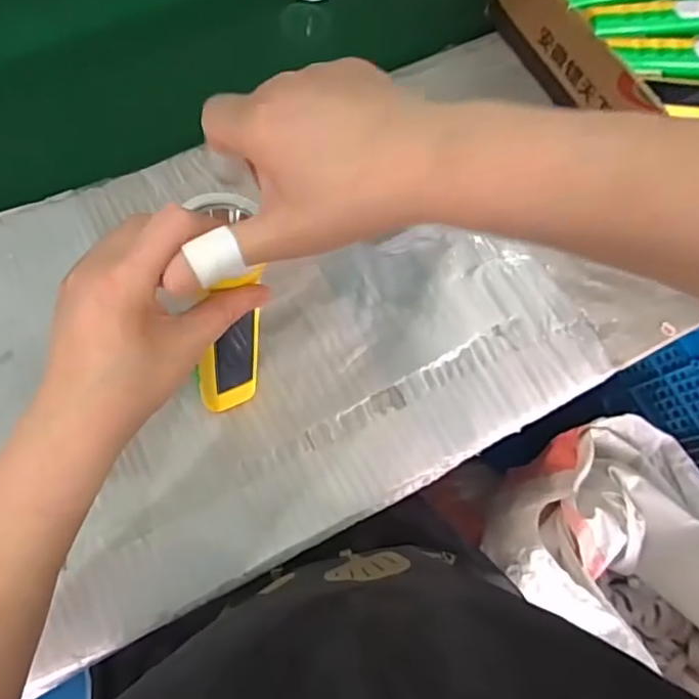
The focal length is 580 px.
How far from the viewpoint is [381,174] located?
24.2 cm

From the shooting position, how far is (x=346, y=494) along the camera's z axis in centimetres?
42.5

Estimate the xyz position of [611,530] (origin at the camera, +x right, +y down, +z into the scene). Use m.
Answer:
(0.300, 0.216, 0.751)

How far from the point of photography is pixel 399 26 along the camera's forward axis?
0.680 metres

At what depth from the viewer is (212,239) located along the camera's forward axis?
0.254 meters

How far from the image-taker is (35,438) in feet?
0.831

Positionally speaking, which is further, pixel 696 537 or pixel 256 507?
pixel 696 537

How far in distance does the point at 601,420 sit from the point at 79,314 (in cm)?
76.8

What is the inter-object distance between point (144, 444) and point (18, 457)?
15.5cm

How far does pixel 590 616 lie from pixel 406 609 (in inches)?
21.02

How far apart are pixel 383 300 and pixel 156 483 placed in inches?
9.14

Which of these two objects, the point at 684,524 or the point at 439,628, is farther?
the point at 684,524

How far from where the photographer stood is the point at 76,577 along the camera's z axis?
1.186ft

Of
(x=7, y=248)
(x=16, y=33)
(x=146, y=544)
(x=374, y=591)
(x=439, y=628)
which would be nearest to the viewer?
(x=439, y=628)

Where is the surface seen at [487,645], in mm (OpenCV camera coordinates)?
(50, 113, 233)

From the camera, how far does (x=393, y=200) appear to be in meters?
0.244

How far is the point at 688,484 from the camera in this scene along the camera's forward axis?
0.850m

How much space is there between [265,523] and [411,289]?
0.224 meters

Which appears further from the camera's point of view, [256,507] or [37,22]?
[37,22]

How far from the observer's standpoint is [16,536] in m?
0.244

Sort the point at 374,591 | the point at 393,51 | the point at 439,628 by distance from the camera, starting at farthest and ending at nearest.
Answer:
1. the point at 393,51
2. the point at 374,591
3. the point at 439,628

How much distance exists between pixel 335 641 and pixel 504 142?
0.210m

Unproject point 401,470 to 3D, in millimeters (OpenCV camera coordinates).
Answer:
(34, 90, 439)
